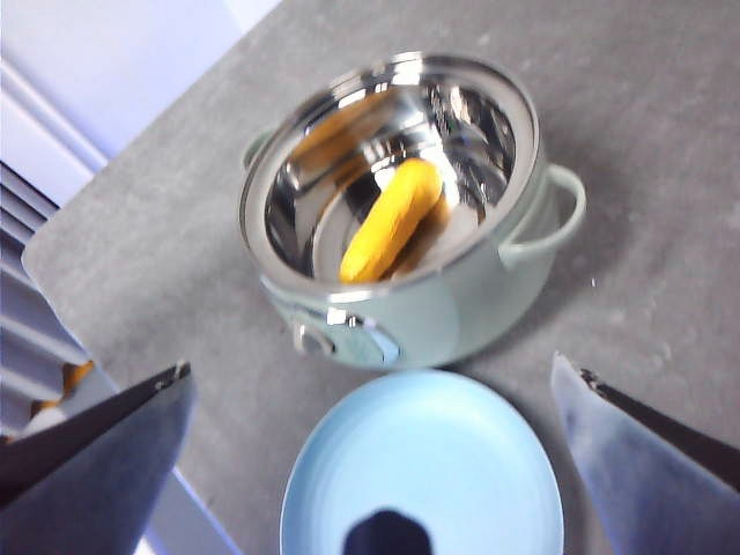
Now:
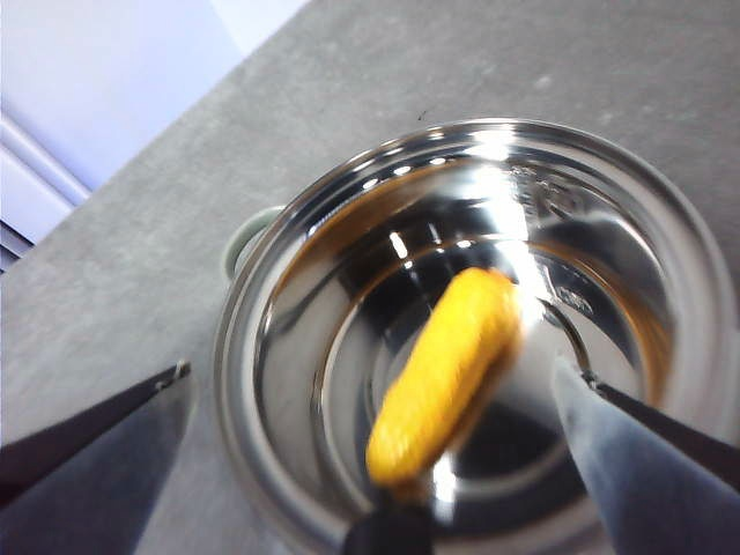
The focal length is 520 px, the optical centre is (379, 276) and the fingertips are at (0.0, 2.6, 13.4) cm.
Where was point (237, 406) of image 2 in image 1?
[255, 234]
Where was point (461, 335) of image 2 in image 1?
[399, 198]
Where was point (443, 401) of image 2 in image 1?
[387, 237]
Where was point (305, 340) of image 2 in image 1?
[302, 213]
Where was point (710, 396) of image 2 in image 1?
[521, 199]
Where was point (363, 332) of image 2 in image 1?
[342, 213]
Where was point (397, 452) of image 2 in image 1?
[357, 267]
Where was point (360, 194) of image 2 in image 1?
[337, 108]
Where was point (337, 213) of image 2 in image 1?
[323, 121]
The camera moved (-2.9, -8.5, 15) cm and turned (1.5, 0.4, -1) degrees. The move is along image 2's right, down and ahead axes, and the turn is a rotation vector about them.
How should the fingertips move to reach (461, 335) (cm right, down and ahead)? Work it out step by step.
Match in image 1: (399, 198)
Lens distortion: small
With the camera's turn undone = (399, 198) rotated by (-1.5, -0.4, 1) degrees = (397, 212)
Disparity in y = 212 - 335 = -123 px
Pixels from centre = 212 - 276 = -64 px
Depth = (focal length * move down - pixels from centre * move ahead) / disparity = (520 * (-8.5) - (-64) * 15) / (-123) = (-4420 - (-960)) / (-123) = -3460 / (-123) = 28.1 cm
Right of the camera = (x - centre x) * depth / focal length = (461 - 379) * 28.1 / 520 = 4.4 cm
Down from the camera = (y - centre y) * depth / focal length = (335 - 276) * 28.1 / 520 = 3.2 cm
Offset = (right, down, depth) - fingertips = (4.4, 3.2, 28.1) - (0.0, 2.6, 13.4) = (4.4, 0.6, 14.7) cm
If I closed now, would that point be between the fingertips? no
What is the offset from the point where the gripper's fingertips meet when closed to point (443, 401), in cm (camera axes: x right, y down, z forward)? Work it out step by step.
Match in image 1: (387, 237)
Lens distortion: small
With the camera's turn undone = (387, 237) rotated by (-1.5, -0.4, 1) degrees = (384, 251)
Disparity in y = 251 - 401 = -150 px
Pixels from centre = 251 - 276 = -25 px
Depth = (focal length * move down - pixels from centre * move ahead) / disparity = (520 * (-8.5) - (-25) * 15) / (-150) = (-4420 - (-375)) / (-150) = -4045 / (-150) = 27.0 cm
Right of the camera = (x - centre x) * depth / focal length = (443 - 379) * 27.0 / 520 = 3.3 cm
Down from the camera = (y - centre y) * depth / focal length = (401 - 276) * 27.0 / 520 = 6.5 cm
Offset = (right, down, depth) - fingertips = (3.3, 6.5, 27.0) - (0.0, 2.6, 13.4) = (3.3, 3.9, 13.6) cm
If I closed now, would that point be between the fingertips? no
